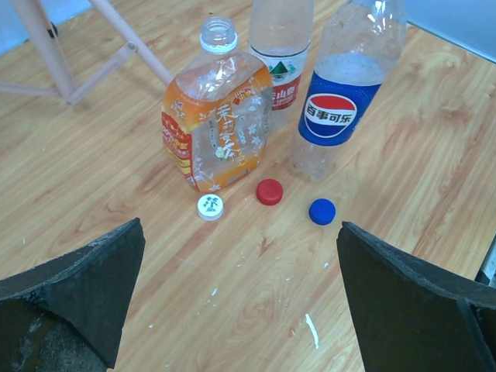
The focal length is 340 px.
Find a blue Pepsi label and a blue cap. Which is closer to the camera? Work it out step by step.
Blue Pepsi label: at (337, 102), depth: about 29.5 cm
Blue cap: at (321, 209), depth: about 39.0 cm
Compare the depths: 29.5 < 39.0
Answer: blue Pepsi label
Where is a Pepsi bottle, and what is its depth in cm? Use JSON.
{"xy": [364, 31], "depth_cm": 25.6}
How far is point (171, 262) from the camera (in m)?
0.363
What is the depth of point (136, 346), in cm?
32.0
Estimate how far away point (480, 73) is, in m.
0.543
